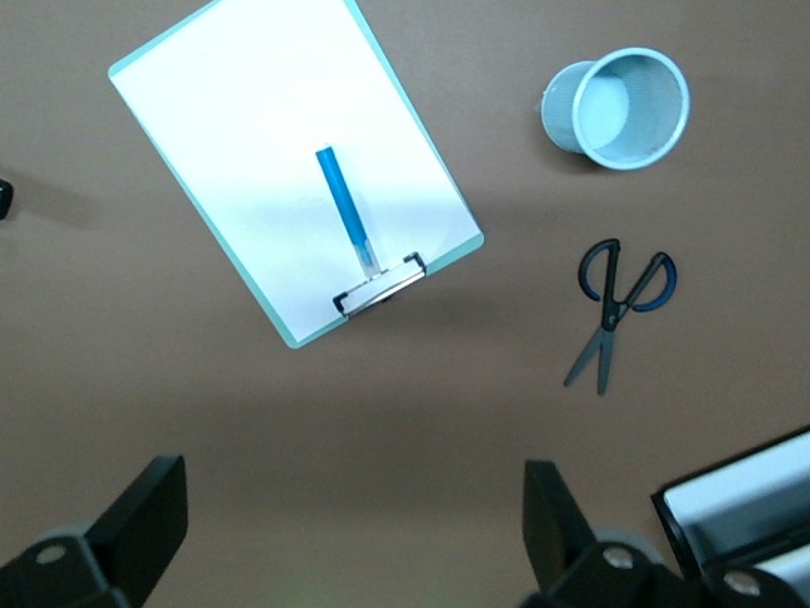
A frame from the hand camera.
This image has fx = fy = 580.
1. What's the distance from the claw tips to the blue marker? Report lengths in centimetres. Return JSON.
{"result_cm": 38.7}
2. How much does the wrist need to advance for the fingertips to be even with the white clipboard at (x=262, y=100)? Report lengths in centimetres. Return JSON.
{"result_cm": 37.7}
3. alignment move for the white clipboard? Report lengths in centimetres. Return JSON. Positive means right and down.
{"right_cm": -10.8, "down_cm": -16.5}
